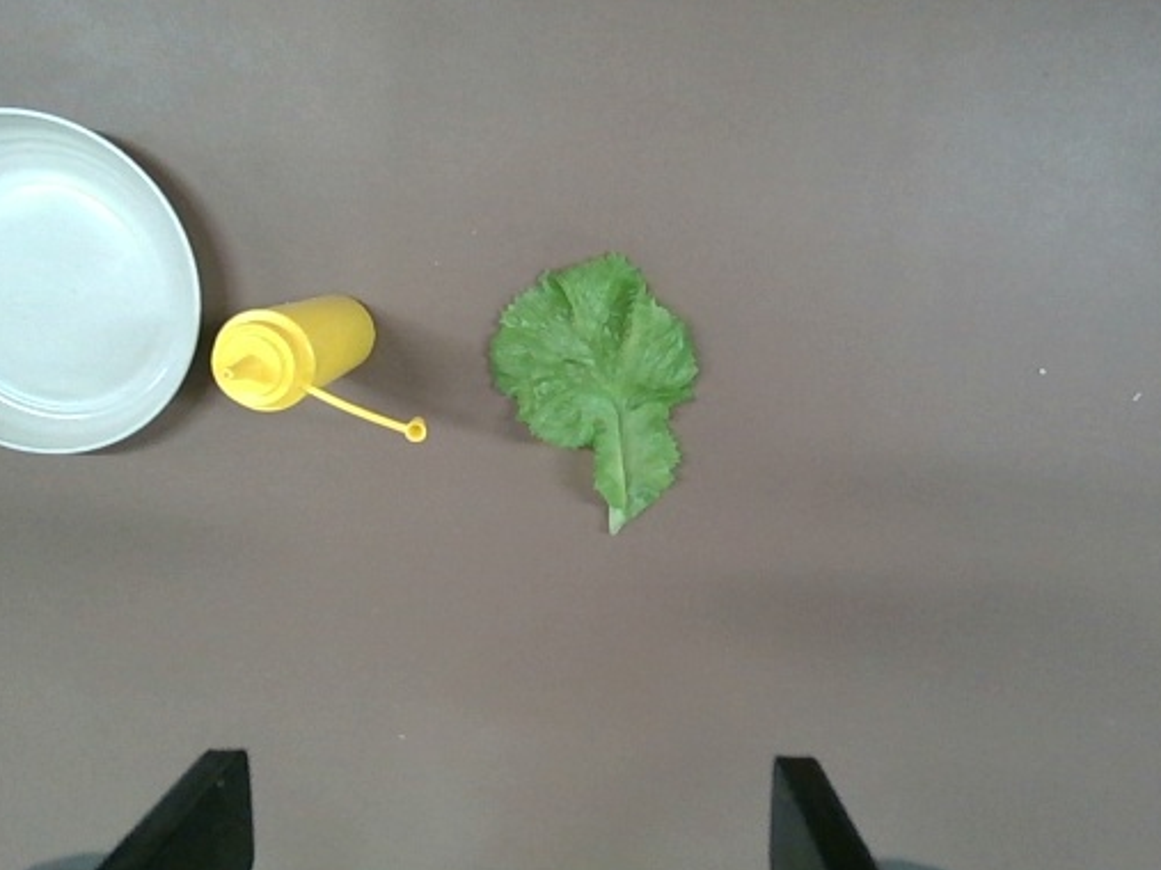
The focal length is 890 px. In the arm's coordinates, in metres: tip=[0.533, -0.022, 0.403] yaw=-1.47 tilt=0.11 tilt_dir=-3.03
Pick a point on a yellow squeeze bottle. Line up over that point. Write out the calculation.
Yellow squeeze bottle: pixel (275, 358)
Going straight down, the gripper lands at: (552, 414)
Offset right in the picture ~ -0.122 m
Offset up in the picture ~ 0.050 m
Picture right, in the arm's axes = (cos(yaw), sin(yaw)) = (cos(-1.47), sin(-1.47)) = (0.101, -0.995)
Picture up, in the arm's axes = (-sin(yaw), cos(yaw)) = (0.995, 0.101)
Move = offset right * picture right + offset up * picture up = -0.122 * (0.101, -0.995) + 0.050 * (0.995, 0.101) = (0.037, 0.126) m
Goal = tip + move = (0.533, -0.022) + (0.037, 0.126) = (0.570, 0.104) m
Distance to move = sqrt(0.037**2 + 0.126**2) = 0.131 m
Lined up to begin with (within 0.02 m)? 0.131 >= 0.02, so no
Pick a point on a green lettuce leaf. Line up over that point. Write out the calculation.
Green lettuce leaf: pixel (596, 365)
Going straight down, the gripper lands at: (552, 414)
Offset right in the picture ~ 0.027 m
Offset up in the picture ~ 0.029 m
Picture right, in the arm's axes = (cos(yaw), sin(yaw)) = (cos(-1.47), sin(-1.47)) = (0.101, -0.995)
Picture up, in the arm's axes = (-sin(yaw), cos(yaw)) = (0.995, 0.101)
Move = offset right * picture right + offset up * picture up = 0.027 * (0.101, -0.995) + 0.029 * (0.995, 0.101) = (0.032, -0.024) m
Goal = tip + move = (0.533, -0.022) + (0.032, -0.024) = (0.565, -0.046) m
Distance to move = sqrt(0.032**2 + (-0.024)**2) = 0.040 m
Lined up to begin with (within 0.02 m)? 0.040 >= 0.02, so no
